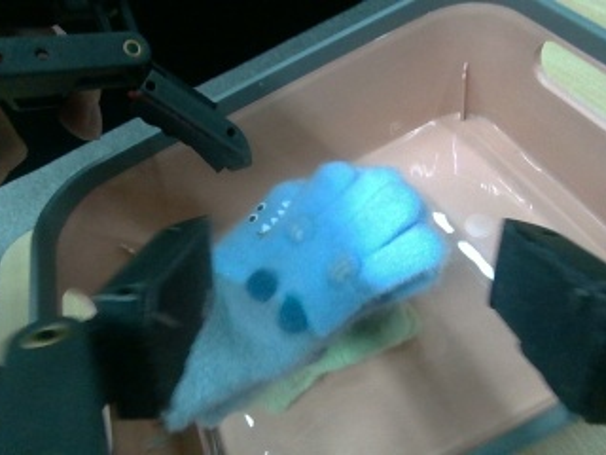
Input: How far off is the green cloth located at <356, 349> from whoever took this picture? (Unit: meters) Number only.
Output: 0.185
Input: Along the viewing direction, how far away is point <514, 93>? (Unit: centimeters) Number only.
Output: 22.8
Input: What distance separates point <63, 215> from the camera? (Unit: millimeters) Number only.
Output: 213
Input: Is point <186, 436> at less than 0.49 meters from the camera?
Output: Yes.
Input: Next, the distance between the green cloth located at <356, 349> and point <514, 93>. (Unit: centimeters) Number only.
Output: 16.6
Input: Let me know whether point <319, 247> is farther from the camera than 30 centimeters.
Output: No.
